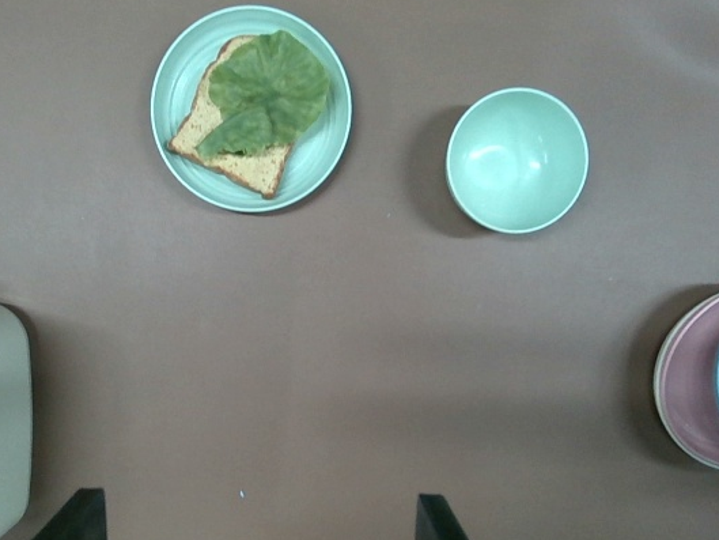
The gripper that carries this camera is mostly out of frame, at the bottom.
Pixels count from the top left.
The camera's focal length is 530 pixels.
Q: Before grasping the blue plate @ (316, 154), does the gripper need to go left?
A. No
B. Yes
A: A
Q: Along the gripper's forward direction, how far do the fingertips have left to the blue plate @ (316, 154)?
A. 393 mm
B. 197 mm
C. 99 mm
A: A
